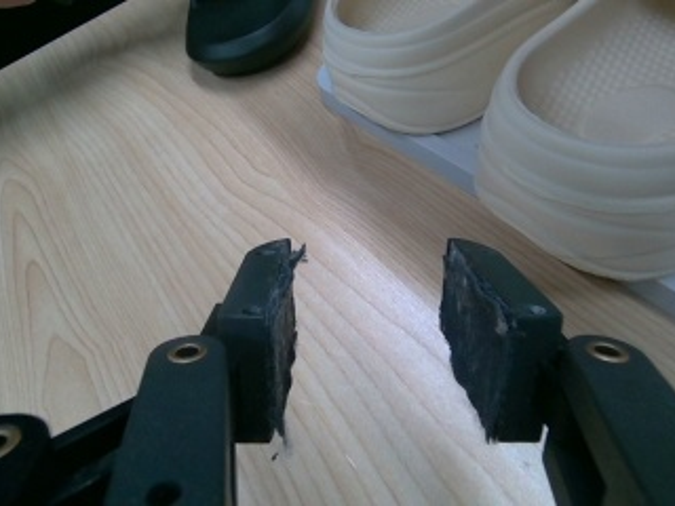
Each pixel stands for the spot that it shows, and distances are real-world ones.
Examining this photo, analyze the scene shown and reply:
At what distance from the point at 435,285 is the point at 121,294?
147mm

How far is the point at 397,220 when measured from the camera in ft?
0.677

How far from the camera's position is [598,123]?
15.9 cm

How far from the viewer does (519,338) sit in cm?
7.3

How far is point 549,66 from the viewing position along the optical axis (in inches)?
6.35

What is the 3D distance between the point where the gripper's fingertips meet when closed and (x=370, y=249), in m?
0.088

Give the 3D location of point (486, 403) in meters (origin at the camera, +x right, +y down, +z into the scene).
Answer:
(0.027, 0.027, 0.082)

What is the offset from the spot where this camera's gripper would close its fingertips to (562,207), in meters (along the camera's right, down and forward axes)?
(0.059, -0.020, 0.023)

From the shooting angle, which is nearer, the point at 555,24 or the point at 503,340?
the point at 503,340

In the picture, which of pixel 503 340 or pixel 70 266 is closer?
pixel 503 340

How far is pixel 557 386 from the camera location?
72 millimetres

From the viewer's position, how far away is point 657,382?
0.063 meters

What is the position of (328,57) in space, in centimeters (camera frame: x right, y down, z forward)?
(-0.4, -8.9, 21.0)

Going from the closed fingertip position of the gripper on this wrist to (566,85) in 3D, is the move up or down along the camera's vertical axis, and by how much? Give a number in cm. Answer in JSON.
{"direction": "up", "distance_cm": 6.7}

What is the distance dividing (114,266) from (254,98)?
0.133 meters

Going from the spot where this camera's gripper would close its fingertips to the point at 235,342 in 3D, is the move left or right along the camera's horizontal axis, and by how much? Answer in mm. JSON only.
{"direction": "left", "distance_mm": 24}

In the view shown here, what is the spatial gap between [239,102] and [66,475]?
0.258m

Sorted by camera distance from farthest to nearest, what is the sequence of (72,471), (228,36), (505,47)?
(228,36) > (505,47) > (72,471)

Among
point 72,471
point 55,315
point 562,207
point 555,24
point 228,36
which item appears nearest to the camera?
point 72,471

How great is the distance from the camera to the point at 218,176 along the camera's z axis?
9.86 inches

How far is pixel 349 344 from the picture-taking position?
177 mm

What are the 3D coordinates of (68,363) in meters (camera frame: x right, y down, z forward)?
(-0.120, 0.049, 0.202)

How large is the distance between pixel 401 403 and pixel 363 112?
0.132 m

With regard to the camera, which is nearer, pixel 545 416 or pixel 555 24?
pixel 545 416

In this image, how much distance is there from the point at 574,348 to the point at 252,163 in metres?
0.208

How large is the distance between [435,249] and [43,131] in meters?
0.294

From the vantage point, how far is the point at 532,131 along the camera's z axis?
132mm
